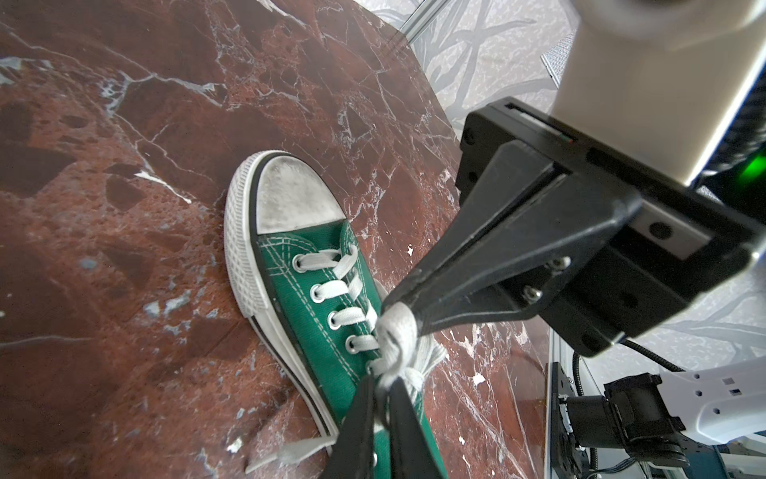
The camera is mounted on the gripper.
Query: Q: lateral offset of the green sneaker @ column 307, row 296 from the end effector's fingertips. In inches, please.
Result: 1.5 in left
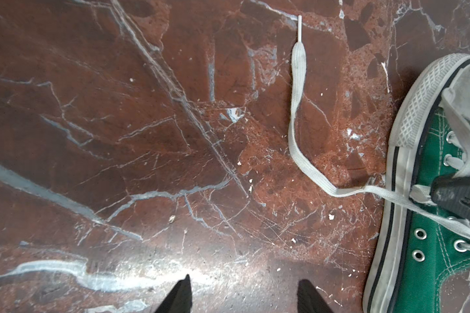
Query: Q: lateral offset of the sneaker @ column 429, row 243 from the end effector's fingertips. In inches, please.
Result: 6.2 in right
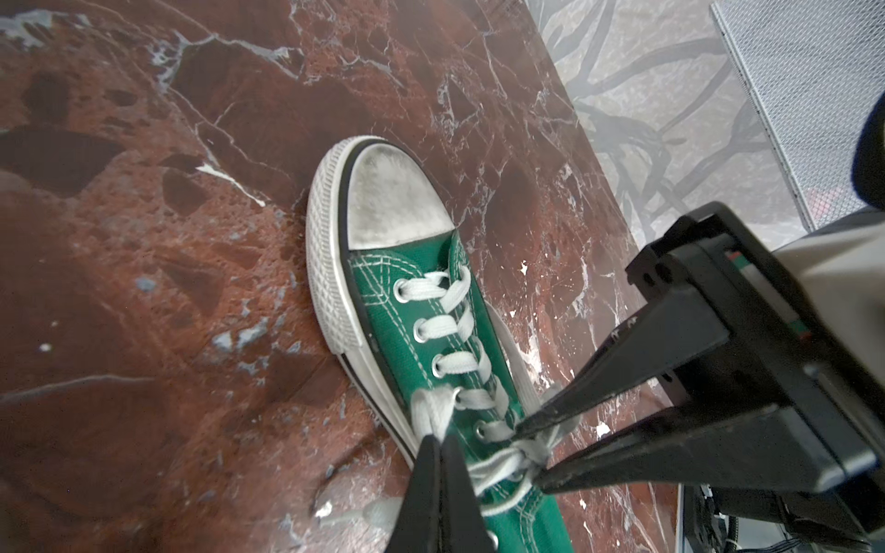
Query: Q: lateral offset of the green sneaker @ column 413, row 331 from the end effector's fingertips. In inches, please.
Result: 0.4 in left
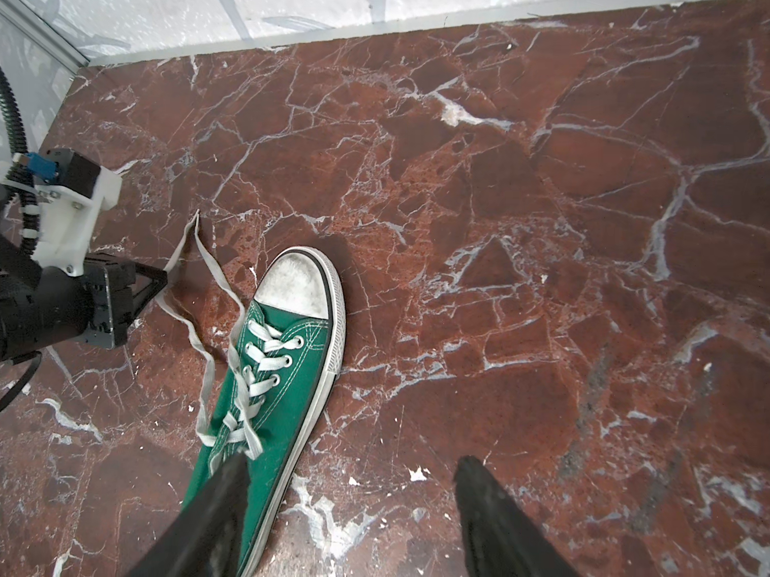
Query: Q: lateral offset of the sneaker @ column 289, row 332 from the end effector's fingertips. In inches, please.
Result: 1.7 in left
